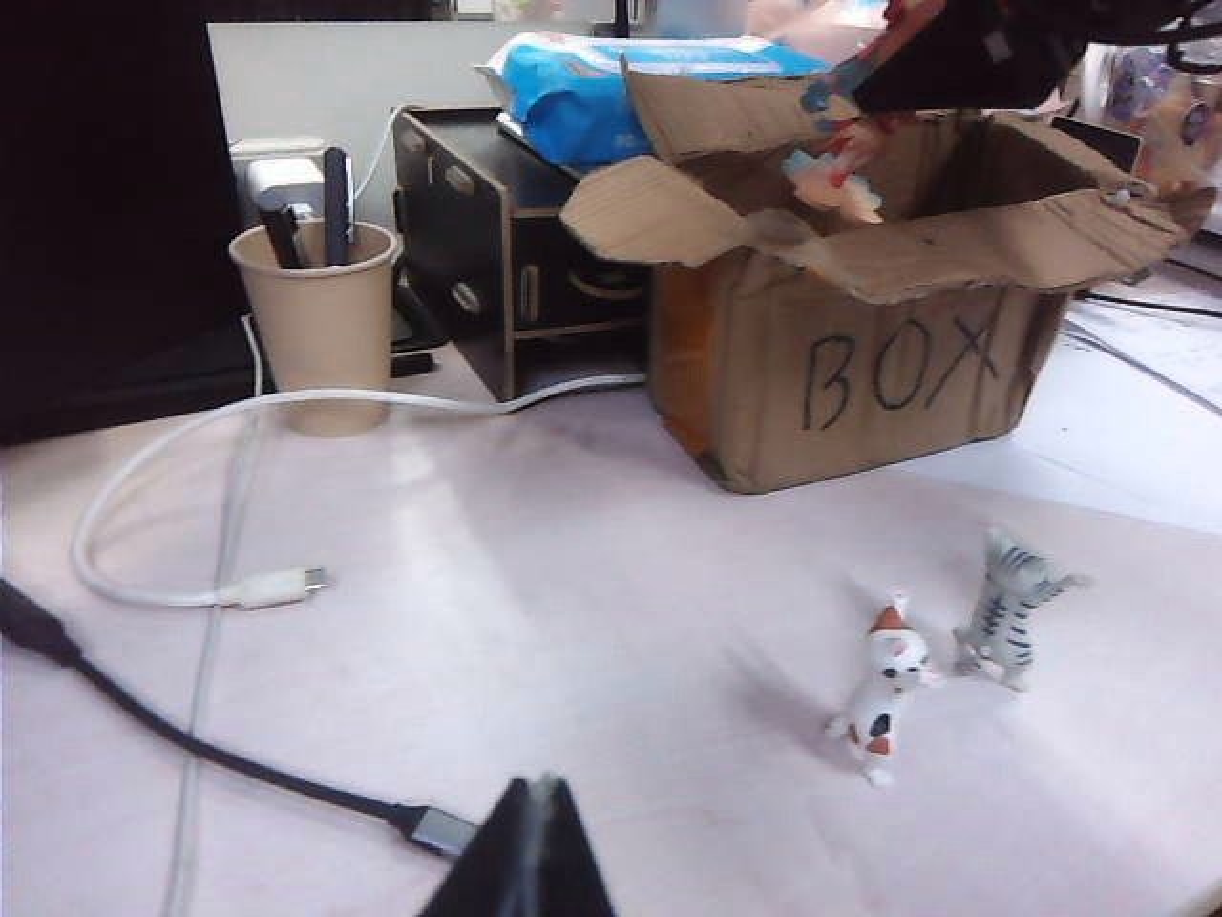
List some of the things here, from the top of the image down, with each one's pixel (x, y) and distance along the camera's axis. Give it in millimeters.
- blue wet wipes pack: [568, 96]; 448 mm
- black pen: [337, 167]; 435 mm
- white power adapter: [281, 172]; 533 mm
- black pen: [279, 222]; 370 mm
- black monitor: [123, 297]; 376 mm
- brown paper cup: [319, 327]; 409 mm
- cardboard box: [793, 344]; 380 mm
- gray striped cat figurine: [1018, 579]; 305 mm
- white USB cable: [256, 591]; 335 mm
- black USB cable: [23, 621]; 305 mm
- white cat figurine: [898, 656]; 265 mm

